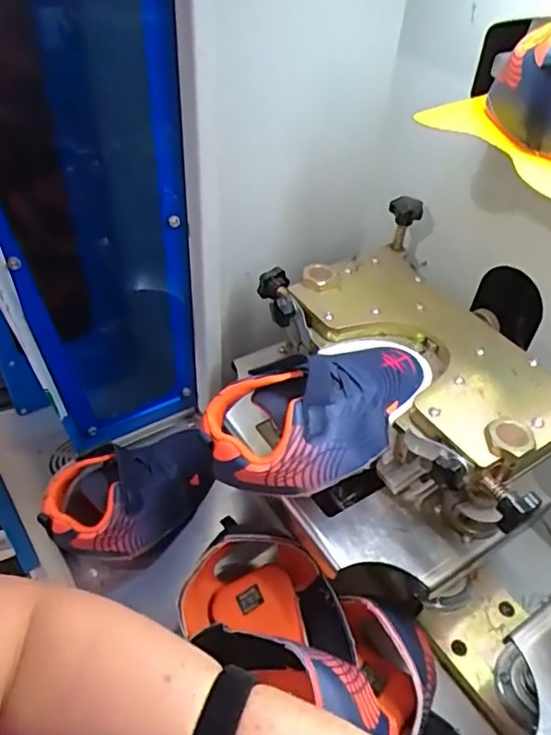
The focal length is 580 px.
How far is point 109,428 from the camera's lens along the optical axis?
0.703 m

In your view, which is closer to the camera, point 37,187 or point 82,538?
point 82,538

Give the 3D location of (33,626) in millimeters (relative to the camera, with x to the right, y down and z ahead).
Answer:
(-129, 138, 308)

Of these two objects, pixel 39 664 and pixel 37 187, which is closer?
pixel 39 664

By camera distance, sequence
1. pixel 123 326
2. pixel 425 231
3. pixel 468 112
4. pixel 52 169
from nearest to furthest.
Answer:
pixel 468 112, pixel 425 231, pixel 52 169, pixel 123 326

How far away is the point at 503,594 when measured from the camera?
59.3cm

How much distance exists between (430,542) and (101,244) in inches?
21.94

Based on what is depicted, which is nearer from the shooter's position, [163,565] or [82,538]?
[82,538]

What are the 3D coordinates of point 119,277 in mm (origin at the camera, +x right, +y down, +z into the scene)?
(-213, -123, 791)

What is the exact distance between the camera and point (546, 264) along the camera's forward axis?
0.539 m

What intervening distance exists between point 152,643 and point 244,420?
0.275 meters

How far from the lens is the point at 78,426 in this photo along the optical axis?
26.65 inches

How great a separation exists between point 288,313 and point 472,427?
206mm

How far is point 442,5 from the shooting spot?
0.559m

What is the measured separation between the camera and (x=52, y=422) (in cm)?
81.8

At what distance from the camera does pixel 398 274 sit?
616mm

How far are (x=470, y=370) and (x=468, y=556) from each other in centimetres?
16.0

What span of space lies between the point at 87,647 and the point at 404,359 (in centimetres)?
35.0

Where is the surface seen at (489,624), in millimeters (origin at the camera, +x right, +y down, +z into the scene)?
(212, 255, 573)

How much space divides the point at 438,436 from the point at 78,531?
0.365 metres

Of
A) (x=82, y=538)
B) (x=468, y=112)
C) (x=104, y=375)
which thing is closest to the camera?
(x=468, y=112)

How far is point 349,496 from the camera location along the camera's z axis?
55.5cm

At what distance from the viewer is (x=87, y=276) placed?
0.835m
